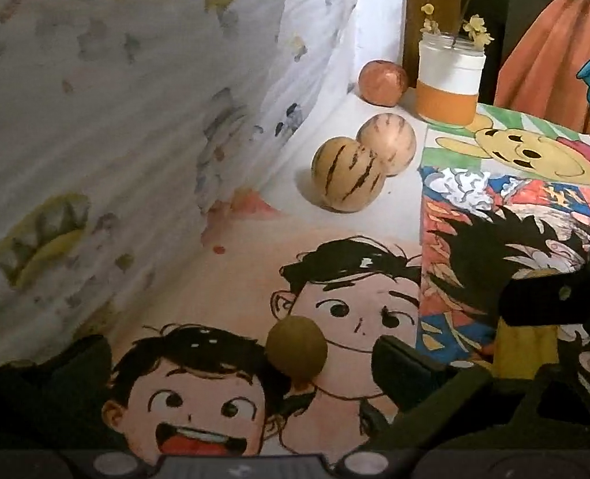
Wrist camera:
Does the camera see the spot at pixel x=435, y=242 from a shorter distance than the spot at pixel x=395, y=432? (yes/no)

no

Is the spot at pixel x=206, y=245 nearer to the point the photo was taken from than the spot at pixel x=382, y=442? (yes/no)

no

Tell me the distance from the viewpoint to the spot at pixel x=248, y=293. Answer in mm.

Looks like 224 millimetres.

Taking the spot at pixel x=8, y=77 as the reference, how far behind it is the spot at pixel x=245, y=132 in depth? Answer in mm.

The spot at pixel x=245, y=132 is farther by 146 millimetres.

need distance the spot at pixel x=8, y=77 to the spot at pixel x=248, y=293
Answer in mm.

My estimate is 166 millimetres.

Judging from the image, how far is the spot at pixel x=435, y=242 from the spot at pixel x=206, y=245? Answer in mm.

Looks like 151 millimetres.

